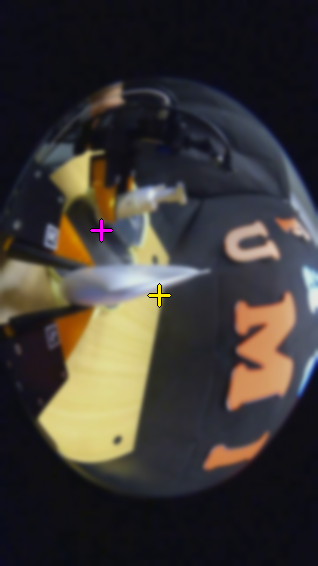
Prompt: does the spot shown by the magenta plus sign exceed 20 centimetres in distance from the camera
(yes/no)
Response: yes

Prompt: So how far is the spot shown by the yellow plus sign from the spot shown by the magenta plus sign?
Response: 44.1 centimetres

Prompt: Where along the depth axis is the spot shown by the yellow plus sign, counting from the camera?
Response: 68.9 centimetres

